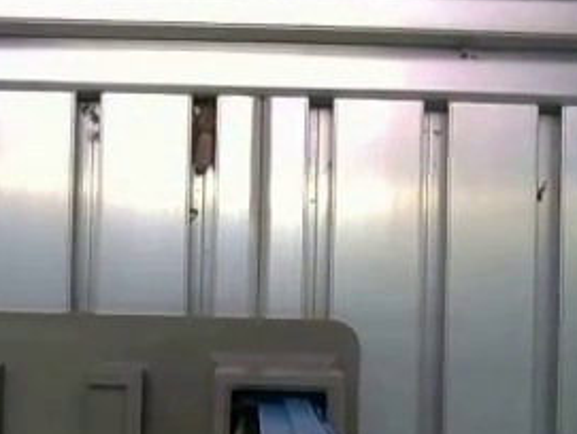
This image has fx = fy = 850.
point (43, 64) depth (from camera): 292 mm
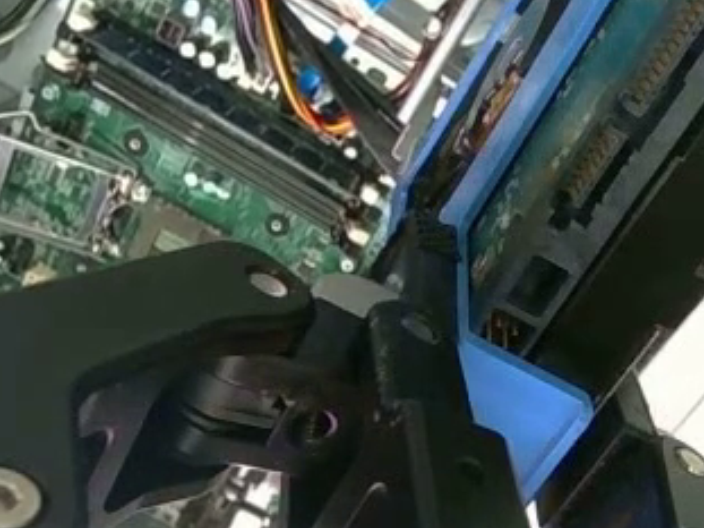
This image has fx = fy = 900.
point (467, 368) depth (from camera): 116 mm
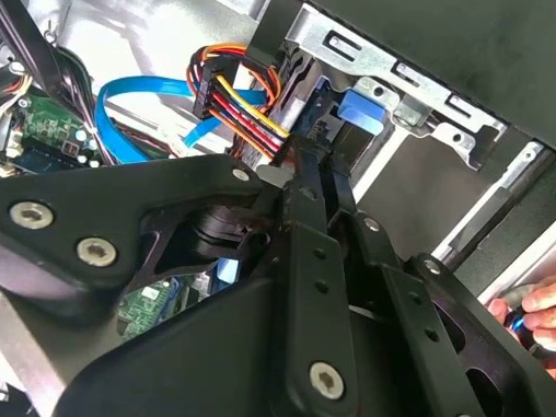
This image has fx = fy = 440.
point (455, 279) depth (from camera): 120 mm
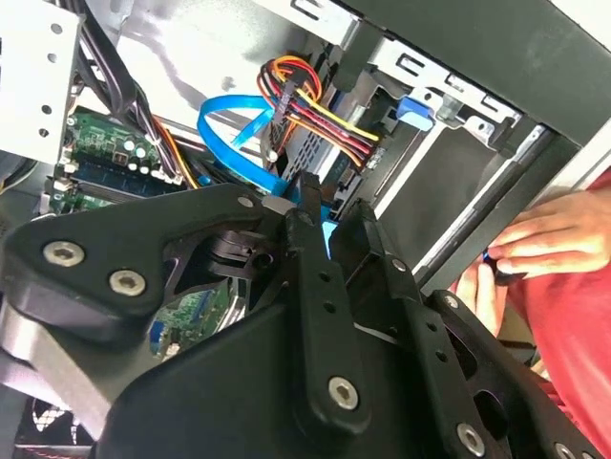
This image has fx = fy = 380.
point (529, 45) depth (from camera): 148 mm
